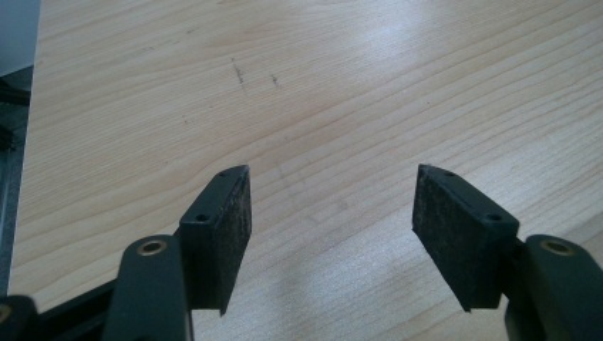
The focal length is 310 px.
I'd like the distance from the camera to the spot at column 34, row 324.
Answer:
Approximately 5.3 cm.
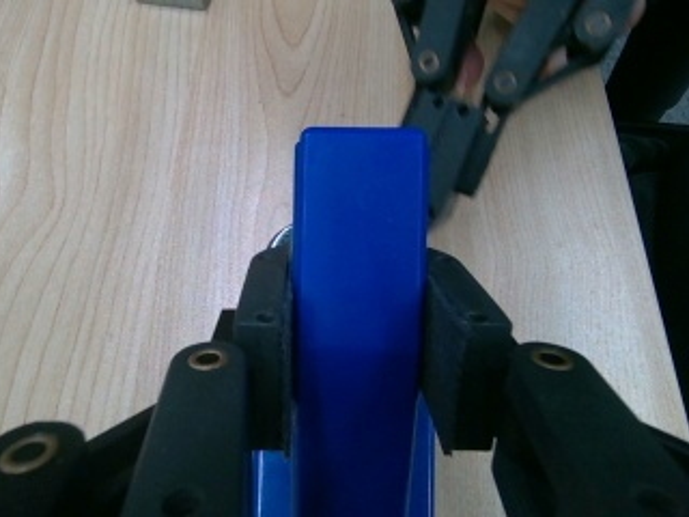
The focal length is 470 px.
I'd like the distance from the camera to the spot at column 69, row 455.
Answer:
Approximately 5.2 cm.
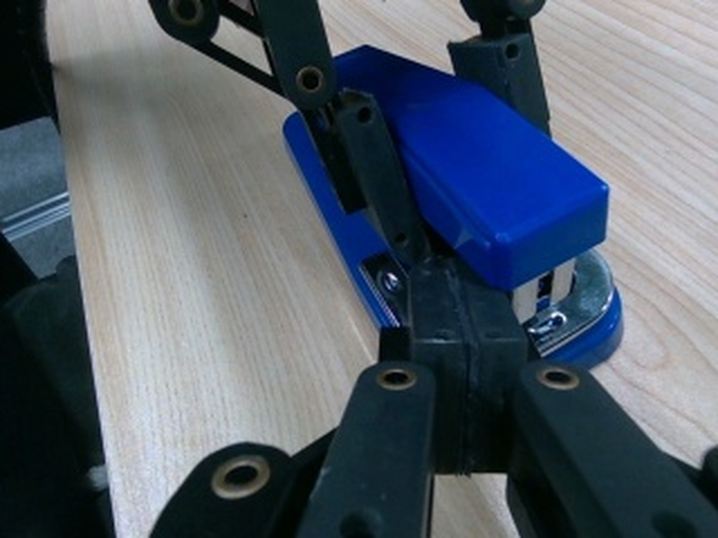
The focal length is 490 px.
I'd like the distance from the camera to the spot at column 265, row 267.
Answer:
Approximately 15.8 cm.
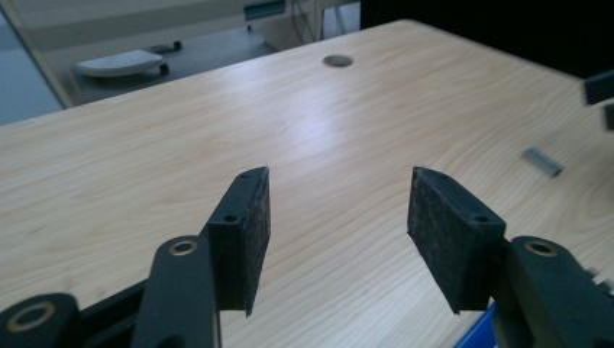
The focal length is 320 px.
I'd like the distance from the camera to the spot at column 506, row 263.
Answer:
Approximately 6.8 cm.
